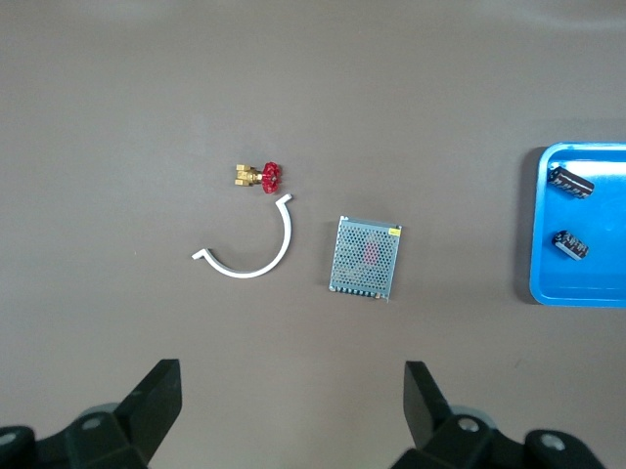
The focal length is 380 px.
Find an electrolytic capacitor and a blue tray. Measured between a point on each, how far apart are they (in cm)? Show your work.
Electrolytic capacitor: pixel (561, 178), depth ≈ 59.3 cm
Blue tray: pixel (563, 280), depth ≈ 64.1 cm
Offset across the image ≈ 17.1 cm
Depth offset = 64.1 - 59.3 = 4.8 cm
Distance = sqrt(offset across the image^2 + depth offset^2) = sqrt(17.1^2 + 4.8^2) = 17.8 cm
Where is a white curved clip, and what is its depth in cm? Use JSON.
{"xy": [281, 202], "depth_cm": 62.9}
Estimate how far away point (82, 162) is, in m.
0.663
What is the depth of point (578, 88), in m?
0.610
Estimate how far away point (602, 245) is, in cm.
63.2
